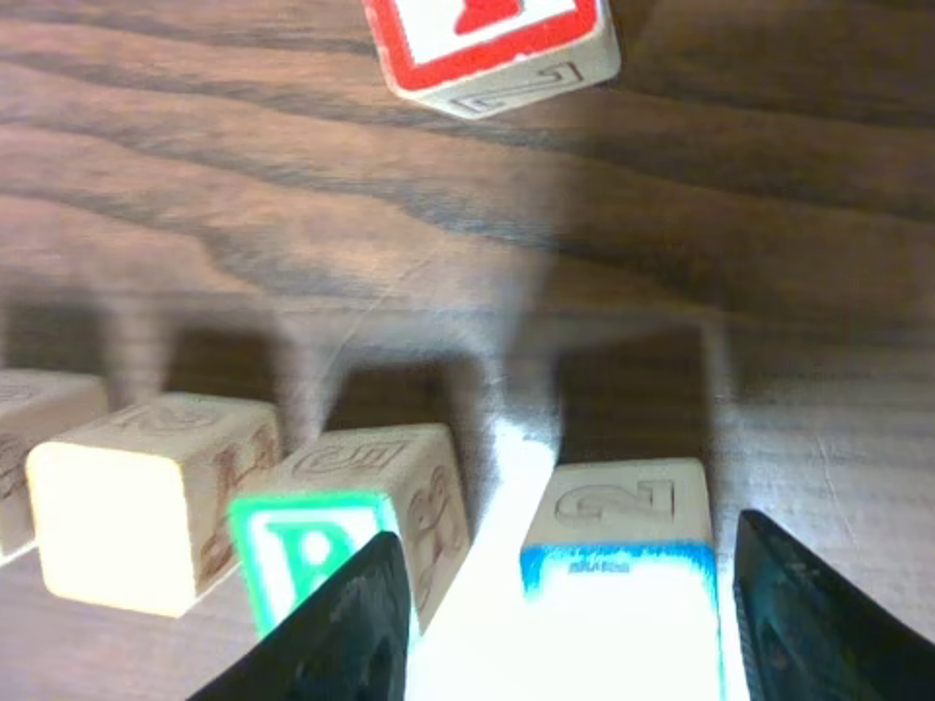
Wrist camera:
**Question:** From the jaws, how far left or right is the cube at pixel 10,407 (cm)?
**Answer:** Left: 10.5 cm

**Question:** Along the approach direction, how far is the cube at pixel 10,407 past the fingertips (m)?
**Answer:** Approx. 0.033 m

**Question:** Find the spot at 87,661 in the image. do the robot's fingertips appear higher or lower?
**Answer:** Higher

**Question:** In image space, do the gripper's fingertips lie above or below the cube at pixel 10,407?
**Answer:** Below

